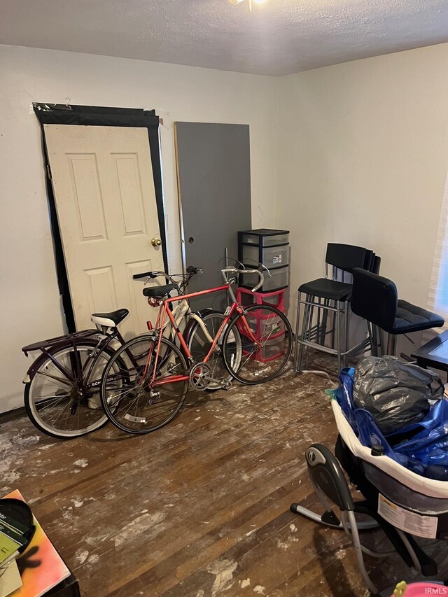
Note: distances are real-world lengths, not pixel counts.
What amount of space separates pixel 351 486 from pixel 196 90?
2916 mm

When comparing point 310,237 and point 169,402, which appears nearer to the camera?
point 169,402

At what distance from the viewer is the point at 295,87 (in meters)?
3.40

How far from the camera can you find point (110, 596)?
5.15 ft

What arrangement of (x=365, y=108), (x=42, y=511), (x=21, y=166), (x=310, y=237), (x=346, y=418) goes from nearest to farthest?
(x=346, y=418) < (x=42, y=511) < (x=21, y=166) < (x=365, y=108) < (x=310, y=237)

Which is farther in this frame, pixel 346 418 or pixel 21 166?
pixel 21 166

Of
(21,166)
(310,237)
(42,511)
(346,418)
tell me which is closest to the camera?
(346,418)

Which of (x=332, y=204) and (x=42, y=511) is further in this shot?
(x=332, y=204)

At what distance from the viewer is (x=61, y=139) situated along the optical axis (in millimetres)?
2541

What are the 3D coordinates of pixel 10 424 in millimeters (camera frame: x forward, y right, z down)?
(2686, -1445, 852)

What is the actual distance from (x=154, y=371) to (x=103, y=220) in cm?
111

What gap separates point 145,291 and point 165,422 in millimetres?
880

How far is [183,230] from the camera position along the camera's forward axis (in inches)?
127

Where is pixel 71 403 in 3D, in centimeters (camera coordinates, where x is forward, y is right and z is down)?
(265, -102, 70)

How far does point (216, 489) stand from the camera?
2.08 m

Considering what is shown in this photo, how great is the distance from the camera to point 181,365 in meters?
2.82

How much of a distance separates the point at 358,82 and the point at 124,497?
314 centimetres

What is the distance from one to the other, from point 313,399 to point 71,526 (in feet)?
5.67

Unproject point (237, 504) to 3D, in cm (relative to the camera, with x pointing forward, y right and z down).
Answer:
(198, 7, 103)

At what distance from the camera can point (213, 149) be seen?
3266mm

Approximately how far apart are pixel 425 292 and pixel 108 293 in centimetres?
229

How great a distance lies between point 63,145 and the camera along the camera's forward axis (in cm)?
255

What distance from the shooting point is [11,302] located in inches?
102
